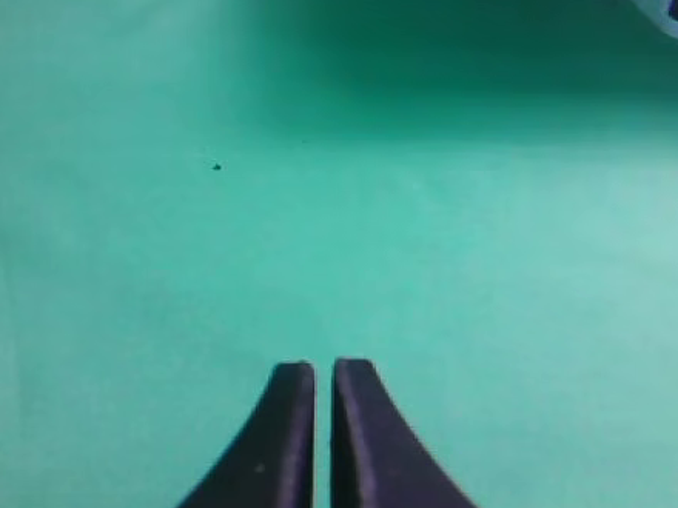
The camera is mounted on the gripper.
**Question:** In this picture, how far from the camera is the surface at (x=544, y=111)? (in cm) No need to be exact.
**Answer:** 45 centimeters.

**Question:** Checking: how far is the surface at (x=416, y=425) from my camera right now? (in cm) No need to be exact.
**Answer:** 27 centimeters.

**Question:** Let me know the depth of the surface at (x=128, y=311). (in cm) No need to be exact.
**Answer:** 31 centimeters.

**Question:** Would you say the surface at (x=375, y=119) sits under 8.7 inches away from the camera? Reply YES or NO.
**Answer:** NO.

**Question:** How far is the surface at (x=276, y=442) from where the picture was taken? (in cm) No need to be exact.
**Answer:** 9 centimeters.

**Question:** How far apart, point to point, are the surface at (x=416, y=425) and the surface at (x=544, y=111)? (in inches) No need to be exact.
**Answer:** 10 inches.

